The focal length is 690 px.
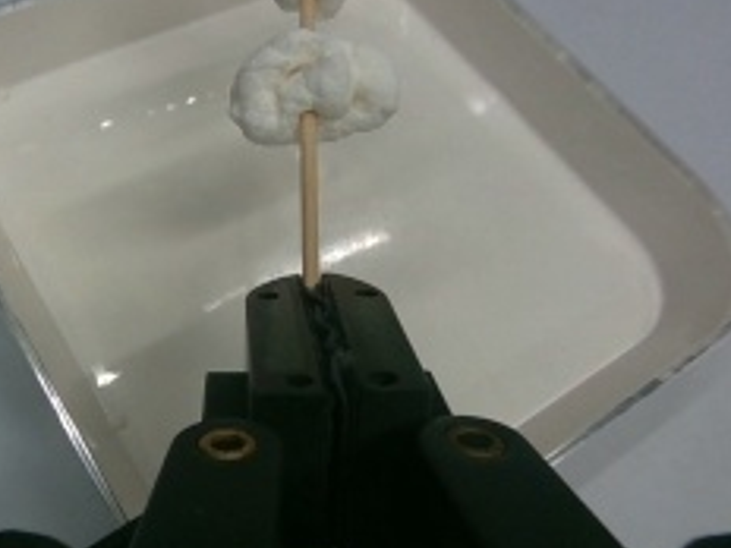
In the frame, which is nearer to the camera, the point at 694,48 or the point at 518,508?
the point at 518,508

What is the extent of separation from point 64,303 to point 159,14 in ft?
0.284

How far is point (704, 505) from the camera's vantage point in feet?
0.512

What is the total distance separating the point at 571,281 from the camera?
0.573 feet

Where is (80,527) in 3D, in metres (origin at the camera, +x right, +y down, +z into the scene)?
(-0.053, 0.048, 0.119)

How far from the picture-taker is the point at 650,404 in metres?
0.165

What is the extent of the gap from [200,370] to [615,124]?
11.9 centimetres

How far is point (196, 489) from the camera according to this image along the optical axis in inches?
2.44

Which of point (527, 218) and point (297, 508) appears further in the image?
point (527, 218)

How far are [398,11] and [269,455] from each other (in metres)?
0.171

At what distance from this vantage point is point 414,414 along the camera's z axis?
78 mm

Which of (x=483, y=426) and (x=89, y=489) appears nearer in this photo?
(x=483, y=426)

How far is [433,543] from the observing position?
0.069 metres

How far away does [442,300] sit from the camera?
0.163 meters

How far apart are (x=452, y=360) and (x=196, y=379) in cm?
5.6

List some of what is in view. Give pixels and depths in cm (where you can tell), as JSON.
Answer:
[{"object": "thin wooden skewer", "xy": [307, 184]}, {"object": "shallow white tray", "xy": [51, 392], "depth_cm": 11.2}]

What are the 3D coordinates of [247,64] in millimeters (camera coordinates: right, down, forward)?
(-17, -30, 99)

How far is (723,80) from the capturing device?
0.756ft
